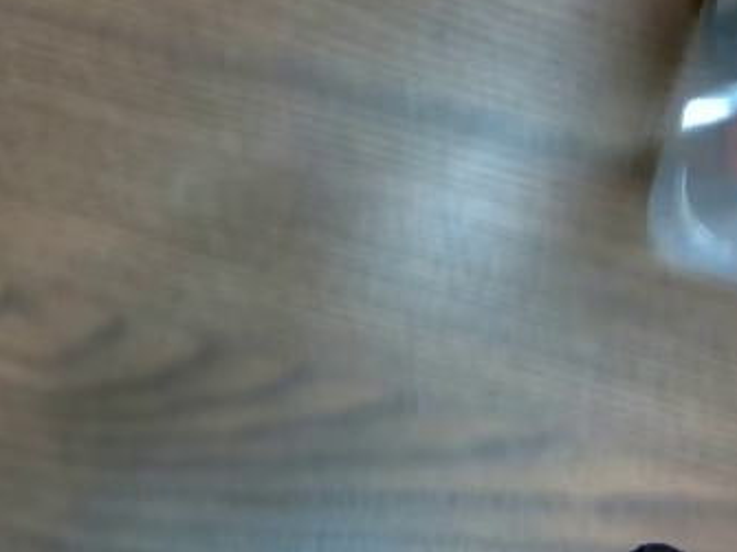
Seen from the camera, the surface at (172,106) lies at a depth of 9 inches.
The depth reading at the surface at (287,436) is 9 inches.
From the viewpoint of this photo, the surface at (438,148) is 9 inches away.
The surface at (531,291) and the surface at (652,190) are 2 inches apart.
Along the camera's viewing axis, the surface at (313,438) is 9 inches out.
